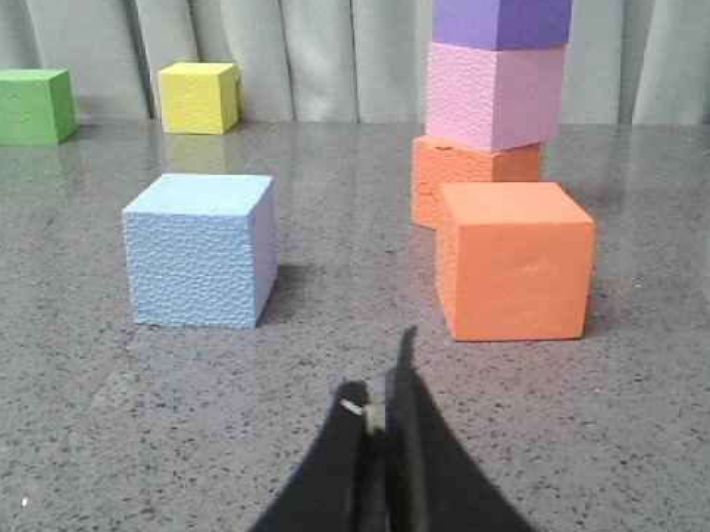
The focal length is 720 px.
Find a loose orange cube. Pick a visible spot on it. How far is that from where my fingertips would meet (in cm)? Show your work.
Where the fingertips would meet: pixel (387, 434), depth ≈ 11.7 cm
Loose orange cube: pixel (516, 260), depth ≈ 32.9 cm
Ahead = object depth − fingertip depth = 32.9 − 11.7 = 21.2 cm
Right of the fingertips ≈ 6.4 cm
Down from the fingertips ≈ -2.0 cm
Straight-line distance = √(ahead² + right² + down²) = √(21.2² + 6.4² + (-2.0)²) = 22.2 cm
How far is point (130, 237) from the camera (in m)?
0.340
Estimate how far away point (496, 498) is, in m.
0.079
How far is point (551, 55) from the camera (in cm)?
44.2
